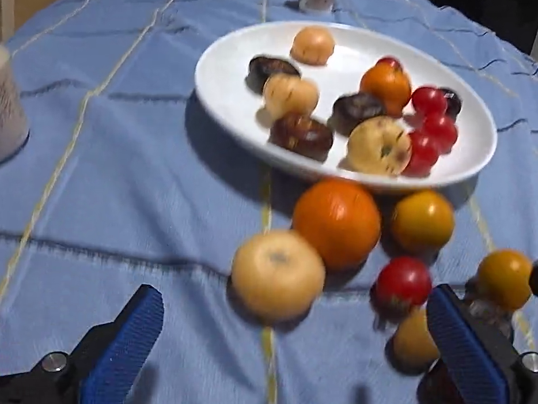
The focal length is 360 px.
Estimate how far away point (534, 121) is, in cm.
37.3
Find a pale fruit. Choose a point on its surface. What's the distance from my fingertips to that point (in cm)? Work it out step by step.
Where the fingertips would meet: pixel (293, 287), depth ≈ 13.1 cm
Pale fruit: pixel (279, 274), depth ≈ 15.3 cm
Ahead = object depth − fingertip depth = 15.3 − 13.1 = 2.2 cm
Right of the fingertips ≈ -0.6 cm
Down from the fingertips ≈ 0.0 cm
Total distance = √(ahead² + right² + down²) = √(2.2² + (-0.6)² + 0.0²) = 2.3 cm
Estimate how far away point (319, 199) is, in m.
0.18
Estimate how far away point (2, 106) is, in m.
0.19
